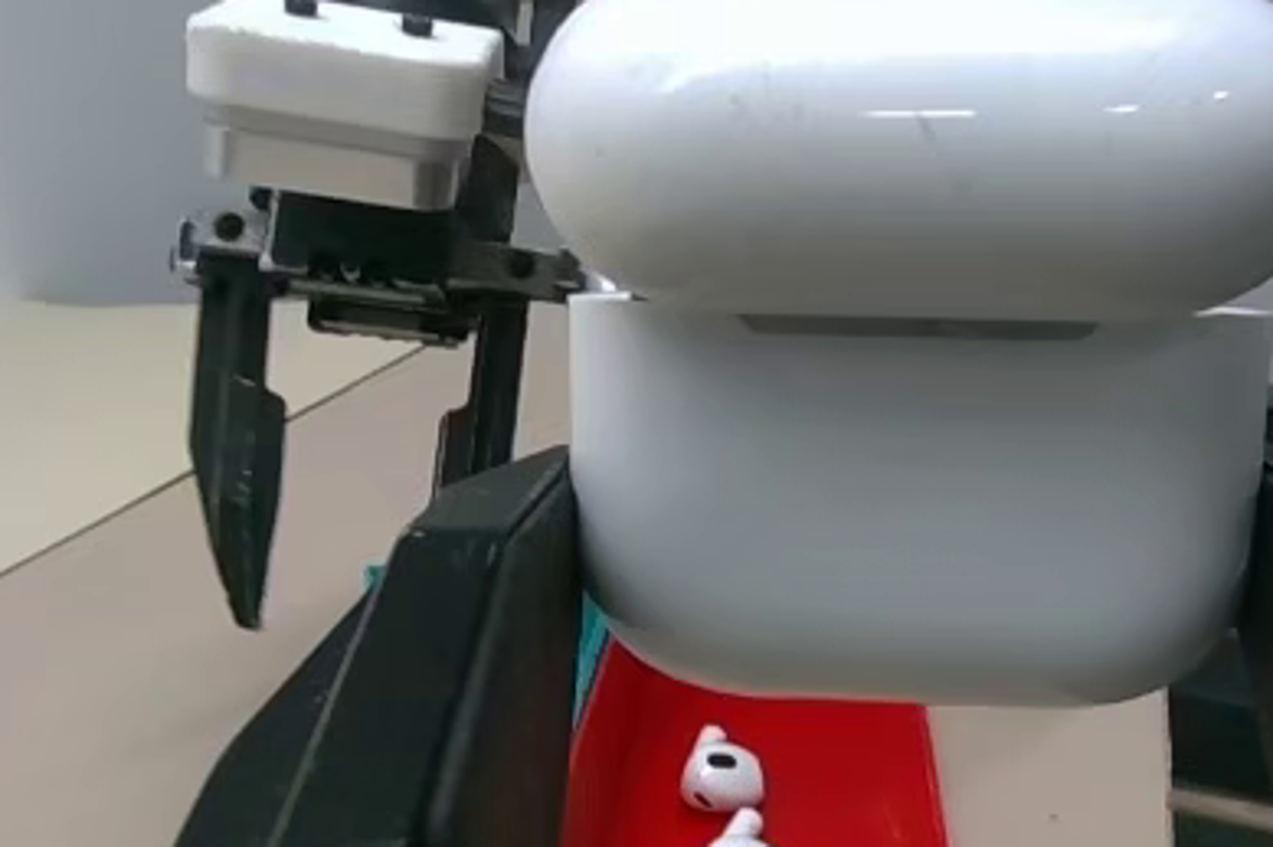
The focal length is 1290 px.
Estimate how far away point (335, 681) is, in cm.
6.8
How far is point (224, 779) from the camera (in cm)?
6.4
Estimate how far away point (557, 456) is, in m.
0.099
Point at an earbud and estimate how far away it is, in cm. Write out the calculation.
Location: (724, 779)
Edges: (723, 730), (723, 812)
Span in the image = 812 - 730 = 82 px
True span: about 1.7 cm
Depth = focal length * true span / span in the image = 1290 * 1.7 / 82 = 26.7 cm
